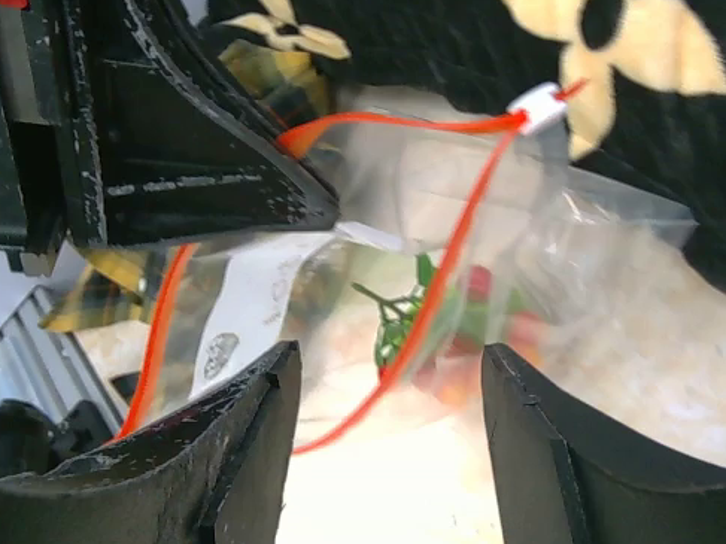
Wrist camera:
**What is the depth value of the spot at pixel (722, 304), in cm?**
35.6 cm.

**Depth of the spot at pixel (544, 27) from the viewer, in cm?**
33.8 cm.

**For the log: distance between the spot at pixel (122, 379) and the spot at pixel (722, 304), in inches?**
18.9 in.

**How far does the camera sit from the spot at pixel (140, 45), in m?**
0.151 m.

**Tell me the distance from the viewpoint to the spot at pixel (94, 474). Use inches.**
2.8 in.

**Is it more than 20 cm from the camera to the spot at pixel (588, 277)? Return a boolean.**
True

